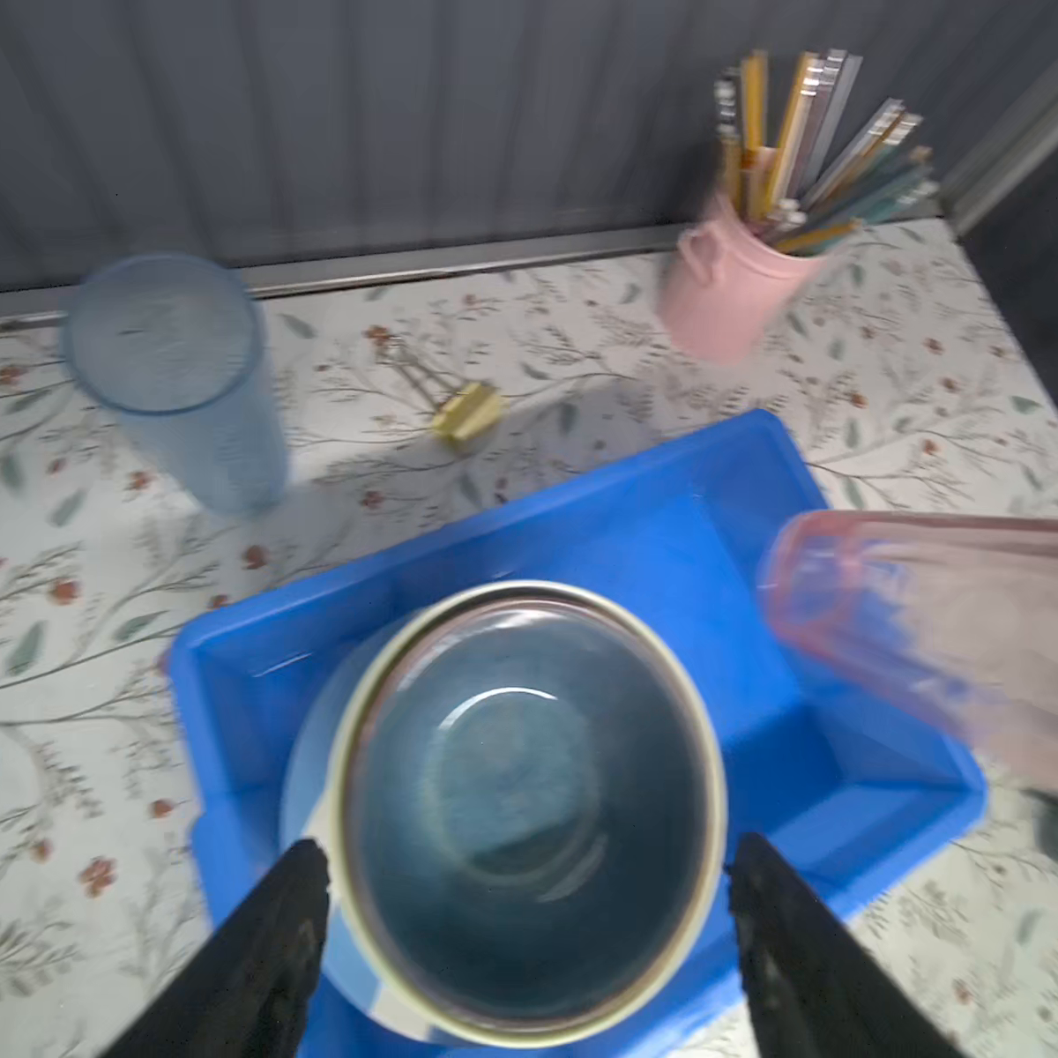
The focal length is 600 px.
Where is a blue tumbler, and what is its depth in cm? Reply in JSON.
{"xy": [162, 339], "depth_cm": 31.5}
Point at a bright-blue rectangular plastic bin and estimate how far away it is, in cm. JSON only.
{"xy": [855, 784], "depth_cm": 39.5}
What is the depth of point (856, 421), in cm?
51.5
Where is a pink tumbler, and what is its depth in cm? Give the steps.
Pixel: (732, 284)
Edge pixels: (674, 342), (761, 240)
Size in the image = √((761 - 674)² + (342 - 240)²) = 134 px
Real size ≈ 10.5 cm
Distance = focal length × real size / size in the image = 600 × 10.5 / 134 = 47.0 cm
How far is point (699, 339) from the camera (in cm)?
48.7
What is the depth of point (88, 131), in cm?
35.2
